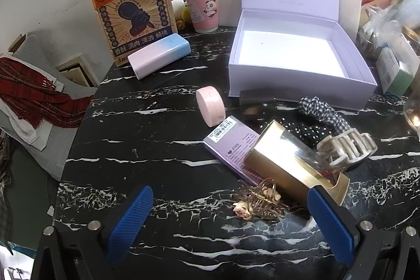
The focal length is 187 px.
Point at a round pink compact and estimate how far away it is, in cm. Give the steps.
Position in the image: (209, 105)
Edge pixels: (203, 87), (219, 124)
Size in pixels = √((219 − 203)² + (124 − 87)²) = 40 px
True size ≈ 4.9 cm
Depth = focal length × true size ÷ size in pixels = 187 × 4.9 ÷ 40 = 22.9 cm
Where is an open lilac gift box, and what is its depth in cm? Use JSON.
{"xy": [296, 59], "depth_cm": 32.3}
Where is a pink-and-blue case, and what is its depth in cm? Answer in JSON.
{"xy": [159, 55], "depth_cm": 31.2}
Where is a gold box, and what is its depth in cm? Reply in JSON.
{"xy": [290, 159], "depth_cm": 15.4}
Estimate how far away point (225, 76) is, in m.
0.31
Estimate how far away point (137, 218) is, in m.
0.09
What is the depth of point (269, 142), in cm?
15.8
